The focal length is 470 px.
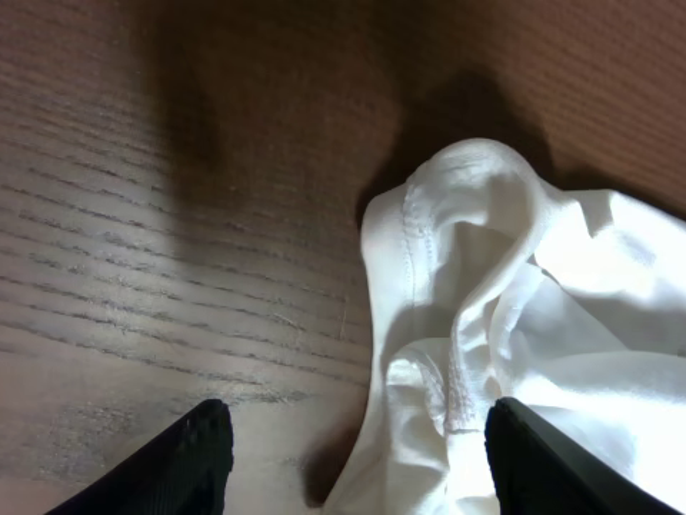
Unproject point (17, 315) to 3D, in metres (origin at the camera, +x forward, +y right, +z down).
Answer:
(0.136, -0.094, 0.017)

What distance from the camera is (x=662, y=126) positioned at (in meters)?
0.164

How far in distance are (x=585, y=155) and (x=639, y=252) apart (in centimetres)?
4.0

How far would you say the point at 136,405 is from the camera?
0.509ft

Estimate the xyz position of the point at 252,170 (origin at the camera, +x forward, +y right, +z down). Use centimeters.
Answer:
(13.7, -2.6, -2.5)

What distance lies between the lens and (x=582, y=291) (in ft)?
0.522

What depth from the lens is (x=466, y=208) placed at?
13.3 cm

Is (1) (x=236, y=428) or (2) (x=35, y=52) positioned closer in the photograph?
(2) (x=35, y=52)

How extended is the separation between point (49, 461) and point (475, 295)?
0.148 meters

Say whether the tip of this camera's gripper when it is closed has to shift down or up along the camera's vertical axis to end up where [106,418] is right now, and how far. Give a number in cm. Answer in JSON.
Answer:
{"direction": "down", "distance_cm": 1.9}

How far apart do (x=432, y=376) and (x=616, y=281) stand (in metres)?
0.079

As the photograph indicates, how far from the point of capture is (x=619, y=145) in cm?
16.2

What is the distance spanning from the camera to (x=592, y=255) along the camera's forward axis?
153 mm

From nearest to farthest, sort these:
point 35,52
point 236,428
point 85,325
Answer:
1. point 35,52
2. point 85,325
3. point 236,428

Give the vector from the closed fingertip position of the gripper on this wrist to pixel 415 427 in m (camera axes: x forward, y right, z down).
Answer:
(0.052, 0.020, 0.020)

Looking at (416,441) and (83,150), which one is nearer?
(83,150)

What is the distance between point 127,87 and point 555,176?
0.137 m

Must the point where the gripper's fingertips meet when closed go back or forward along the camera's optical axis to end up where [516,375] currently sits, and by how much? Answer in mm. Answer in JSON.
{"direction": "forward", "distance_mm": 44}

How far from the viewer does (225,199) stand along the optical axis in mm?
138

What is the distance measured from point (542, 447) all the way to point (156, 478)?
5.6cm

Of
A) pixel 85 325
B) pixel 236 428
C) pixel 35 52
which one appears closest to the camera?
pixel 35 52

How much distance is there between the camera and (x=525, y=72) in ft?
0.476

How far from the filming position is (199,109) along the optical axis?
0.128 m

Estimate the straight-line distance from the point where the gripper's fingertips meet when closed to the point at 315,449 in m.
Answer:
0.094

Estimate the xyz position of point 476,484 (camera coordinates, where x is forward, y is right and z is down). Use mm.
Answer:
(141, 41, 70)

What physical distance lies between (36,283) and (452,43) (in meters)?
0.139
